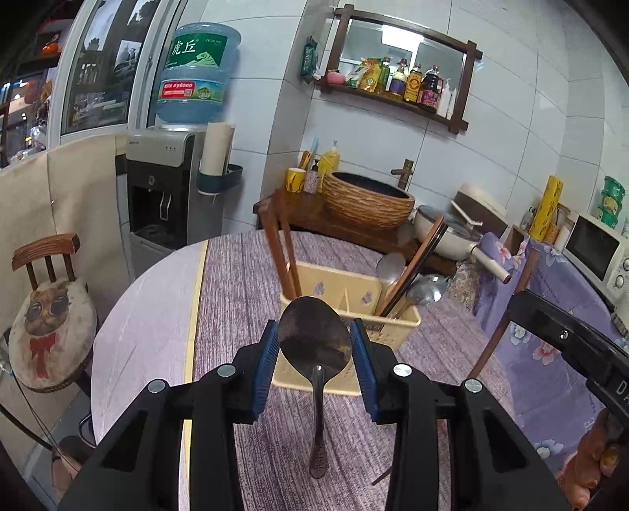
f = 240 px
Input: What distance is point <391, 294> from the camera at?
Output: Approx. 273 mm
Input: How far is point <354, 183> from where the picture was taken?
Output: Approx. 1080 mm
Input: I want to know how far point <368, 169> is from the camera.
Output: Approx. 1134 mm
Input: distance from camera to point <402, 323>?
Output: Approx. 218 mm
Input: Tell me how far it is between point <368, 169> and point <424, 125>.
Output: Approx. 384 mm
